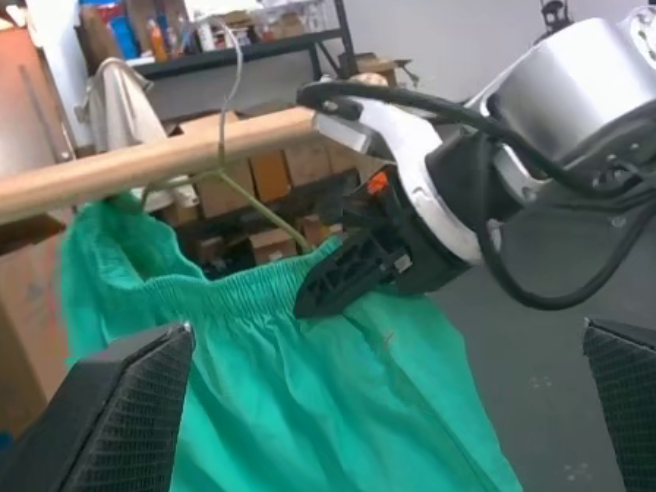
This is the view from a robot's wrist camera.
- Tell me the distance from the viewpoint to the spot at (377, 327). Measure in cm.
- about 29.3 centimetres
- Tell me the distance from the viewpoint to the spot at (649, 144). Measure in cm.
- about 24.9 centimetres
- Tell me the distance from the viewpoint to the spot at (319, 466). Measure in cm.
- about 29.6 centimetres
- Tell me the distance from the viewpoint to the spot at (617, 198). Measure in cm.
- about 26.5 centimetres
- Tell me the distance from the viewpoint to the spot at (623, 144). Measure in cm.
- about 24.1 centimetres
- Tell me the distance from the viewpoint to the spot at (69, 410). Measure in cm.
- about 7.0 centimetres
